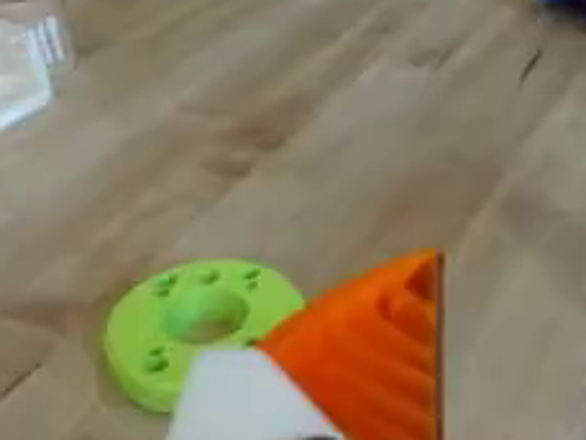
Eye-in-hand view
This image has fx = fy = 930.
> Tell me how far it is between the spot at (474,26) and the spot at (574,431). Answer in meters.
0.414 m
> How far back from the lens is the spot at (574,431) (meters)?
0.370 m
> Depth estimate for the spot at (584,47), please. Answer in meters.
0.666 m
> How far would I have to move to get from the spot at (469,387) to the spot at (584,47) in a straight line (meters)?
0.363 m
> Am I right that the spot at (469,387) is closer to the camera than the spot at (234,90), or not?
Yes
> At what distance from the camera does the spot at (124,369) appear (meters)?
0.405 m
